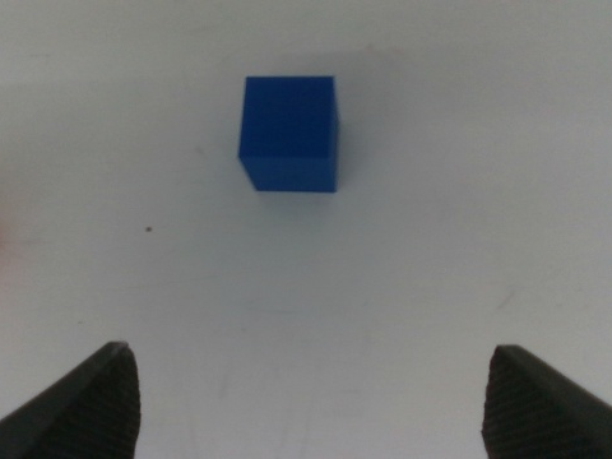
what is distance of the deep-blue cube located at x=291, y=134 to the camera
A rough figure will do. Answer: Estimated at 32 centimetres.
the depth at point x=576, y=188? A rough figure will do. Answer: It's roughly 34 centimetres from the lens.
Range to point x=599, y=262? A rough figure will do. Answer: The depth is 33 centimetres.
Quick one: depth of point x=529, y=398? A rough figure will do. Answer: I'd say 10 centimetres.
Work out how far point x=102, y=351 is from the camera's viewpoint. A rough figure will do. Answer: Maybe 11 centimetres.
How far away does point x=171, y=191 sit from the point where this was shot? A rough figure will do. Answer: Somewhere near 37 centimetres.
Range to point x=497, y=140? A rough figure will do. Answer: The camera is 36 centimetres from point x=497, y=140.
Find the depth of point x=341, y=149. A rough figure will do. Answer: Around 37 centimetres.
